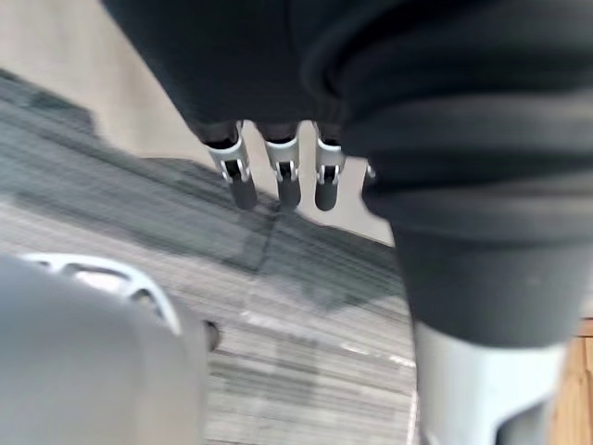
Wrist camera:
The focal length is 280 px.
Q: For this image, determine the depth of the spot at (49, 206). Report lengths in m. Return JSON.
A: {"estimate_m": 0.445}
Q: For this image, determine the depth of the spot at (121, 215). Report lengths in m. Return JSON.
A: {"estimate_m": 0.480}
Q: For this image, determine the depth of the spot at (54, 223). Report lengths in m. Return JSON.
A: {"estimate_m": 0.444}
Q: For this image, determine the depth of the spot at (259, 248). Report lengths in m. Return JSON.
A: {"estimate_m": 0.567}
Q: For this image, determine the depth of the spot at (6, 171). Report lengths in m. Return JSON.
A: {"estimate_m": 0.432}
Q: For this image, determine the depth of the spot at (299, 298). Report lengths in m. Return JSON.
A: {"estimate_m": 0.594}
